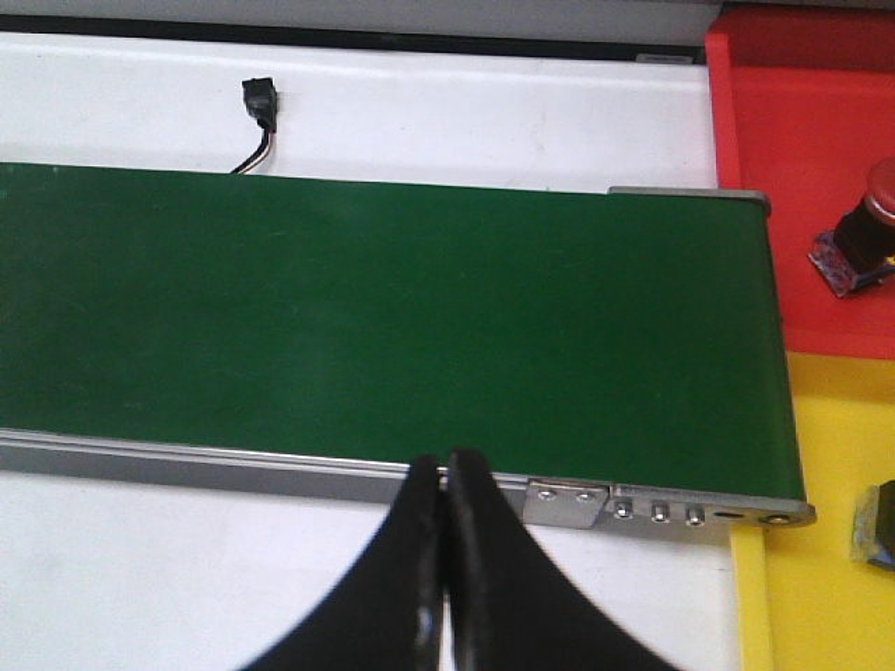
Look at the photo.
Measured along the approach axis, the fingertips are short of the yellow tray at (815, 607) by 0.153 meters.
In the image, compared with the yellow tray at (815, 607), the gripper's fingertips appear higher.
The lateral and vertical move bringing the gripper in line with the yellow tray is 0.165 meters right and 0.162 meters down.
